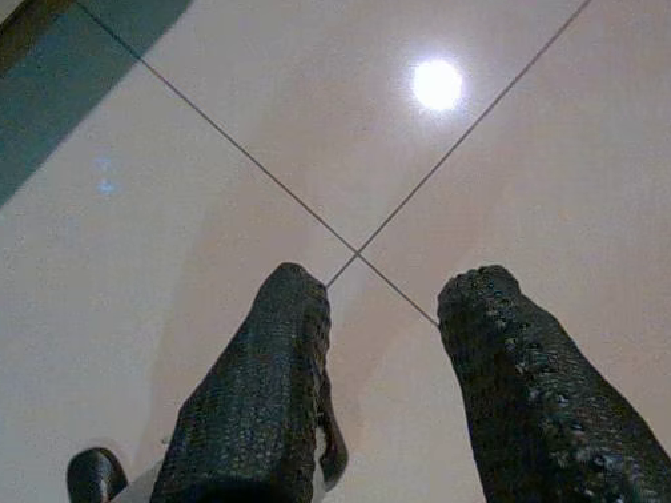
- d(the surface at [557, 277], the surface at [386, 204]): 22cm
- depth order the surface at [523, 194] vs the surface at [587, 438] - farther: the surface at [523, 194]
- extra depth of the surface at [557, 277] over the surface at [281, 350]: 57cm
